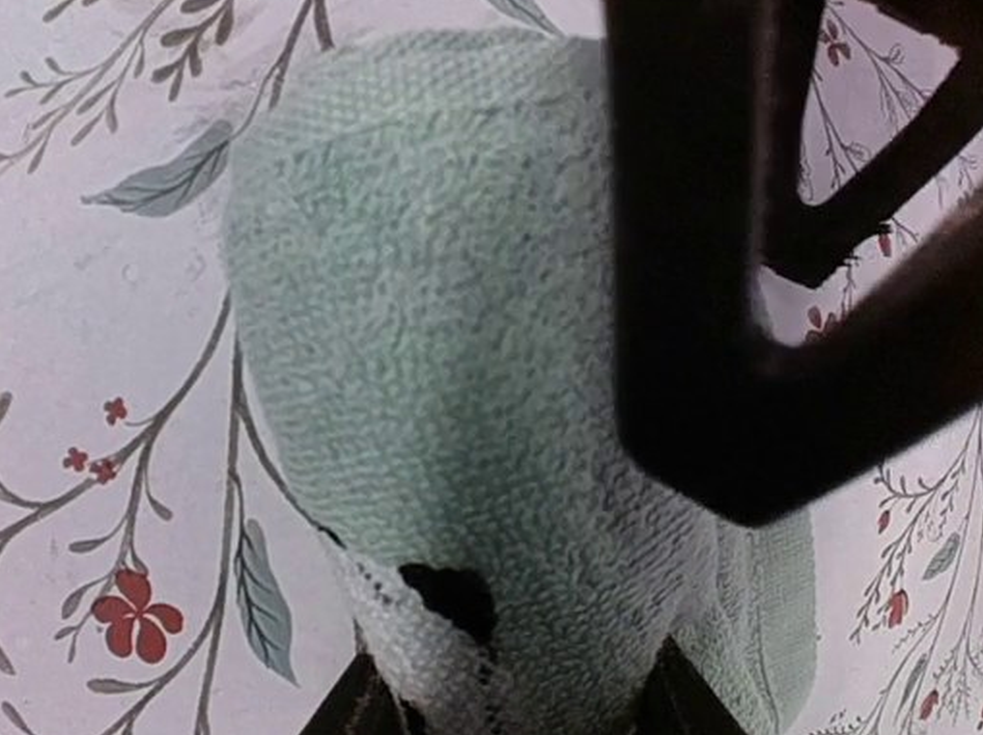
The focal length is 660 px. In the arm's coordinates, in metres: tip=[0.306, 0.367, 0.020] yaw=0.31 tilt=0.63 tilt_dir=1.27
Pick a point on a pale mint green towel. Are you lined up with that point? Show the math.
Pale mint green towel: at (564, 604)
Spot straight below the gripper: (517, 657)
Error right in the image ~ -0.007 m, after correcting for the viewing angle (in raw pixels, the point is right of the landing spot)
Error up in the image ~ 0.021 m
Image right, in the arm's axes = (cos(yaw), sin(yaw)) = (cos(0.31), sin(0.31)) = (0.952, 0.305)
Image up, in the arm's axes = (-sin(yaw), cos(yaw)) = (-0.305, 0.952)
Move = error right * image right + error up * image up = -0.007 * (0.952, 0.305) + 0.021 * (-0.305, 0.952) = (-0.013, 0.018) m
New position = tip + move = (0.306, 0.367) + (-0.013, 0.018) = (0.293, 0.385) m
Length of the move = sqrt((-0.013)**2 + 0.018**2) = 0.022 m
Lined up (within 0.02 m)? 0.022 >= 0.02, so no
